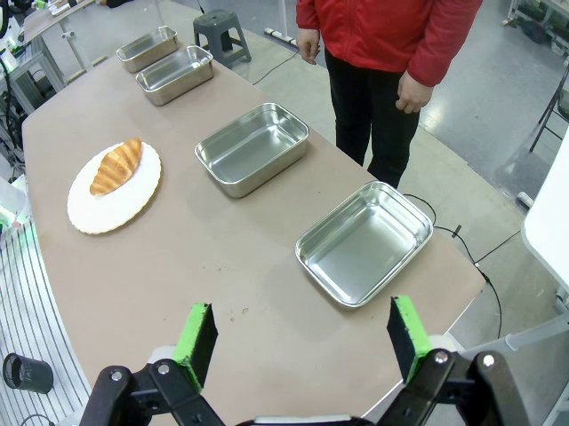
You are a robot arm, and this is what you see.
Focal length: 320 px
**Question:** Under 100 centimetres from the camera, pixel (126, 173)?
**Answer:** yes

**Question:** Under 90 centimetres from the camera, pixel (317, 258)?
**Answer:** yes

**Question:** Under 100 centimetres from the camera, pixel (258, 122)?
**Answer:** yes

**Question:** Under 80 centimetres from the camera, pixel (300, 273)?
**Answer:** yes

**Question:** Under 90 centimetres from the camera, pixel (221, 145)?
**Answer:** yes

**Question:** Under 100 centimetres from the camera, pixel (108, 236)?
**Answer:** yes

